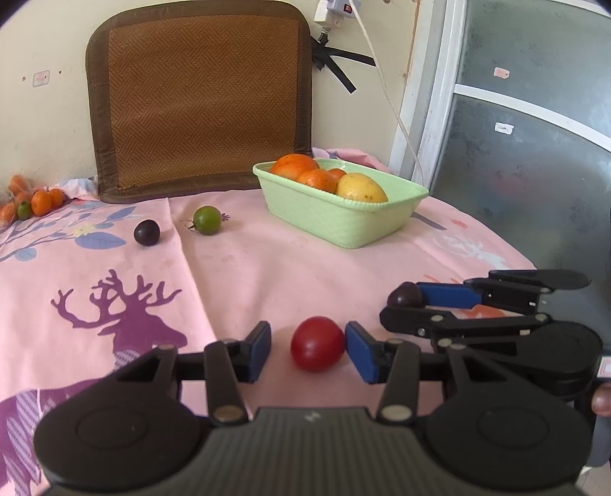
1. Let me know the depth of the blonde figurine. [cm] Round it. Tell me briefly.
I don't see any blonde figurine in this image.
2. Would pixel column 119, row 339 be more than 7.3 centimetres from the camera in this shot?
Yes.
3. Check which of pixel column 338, row 292 and the green basket is farther from the camera. Use a full sentence.
Of pixel column 338, row 292 and the green basket, the more remote from the camera is the green basket.
4. At which pixel can you see a green fruit, and how far away, in cm?
column 207, row 220, 26 centimetres
5. If I'm looking through this camera, how far away is pixel column 273, row 483? [cm] Round it. Use a full sentence.
From the lens, pixel column 273, row 483 is about 4 centimetres away.
